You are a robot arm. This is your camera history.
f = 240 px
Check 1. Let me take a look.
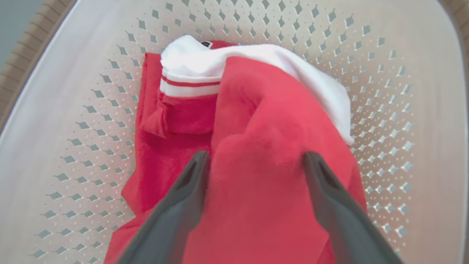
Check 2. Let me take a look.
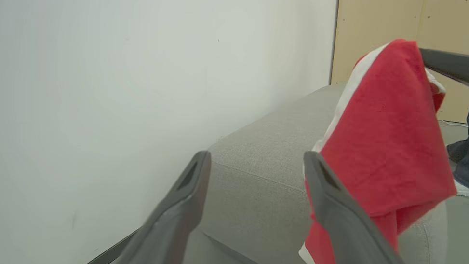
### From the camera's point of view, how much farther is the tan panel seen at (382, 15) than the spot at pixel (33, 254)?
108.3 cm

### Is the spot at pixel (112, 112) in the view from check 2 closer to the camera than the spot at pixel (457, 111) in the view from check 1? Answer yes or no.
no

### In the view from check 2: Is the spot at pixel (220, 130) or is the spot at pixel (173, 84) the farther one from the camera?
the spot at pixel (220, 130)

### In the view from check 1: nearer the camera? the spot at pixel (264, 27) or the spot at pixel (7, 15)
the spot at pixel (264, 27)

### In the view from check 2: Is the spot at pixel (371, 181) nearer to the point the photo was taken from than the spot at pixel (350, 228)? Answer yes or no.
no

